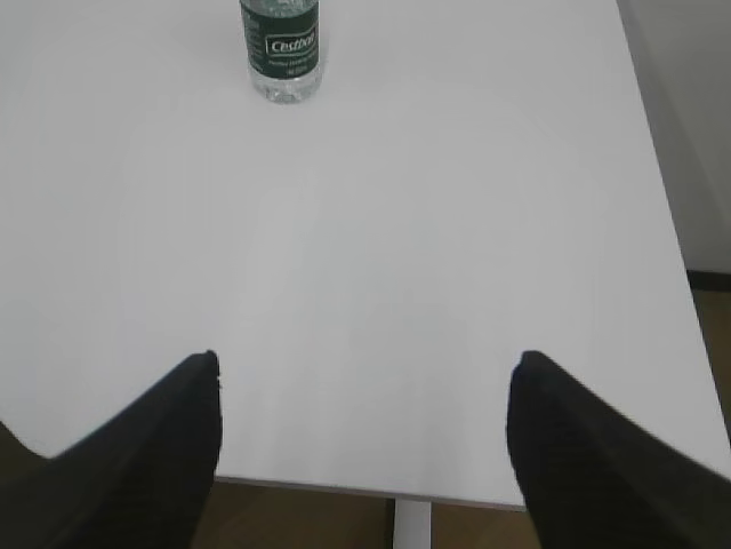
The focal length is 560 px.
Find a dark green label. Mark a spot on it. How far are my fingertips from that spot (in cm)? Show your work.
Where the fingertips would meet: at (362, 371), depth ≈ 12.1 cm
Dark green label: at (282, 45), depth ≈ 41.8 cm
Ahead = object depth − fingertip depth = 41.8 − 12.1 = 29.7 cm
Right of the fingertips ≈ -6.2 cm
Down from the fingertips ≈ -18.0 cm
Total distance = √(ahead² + right² + down²) = √(29.7² + (-6.2)² + (-18.0)²) = 35.3 cm
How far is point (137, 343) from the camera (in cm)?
35.0
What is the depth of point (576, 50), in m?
0.525
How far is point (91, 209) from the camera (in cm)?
40.1
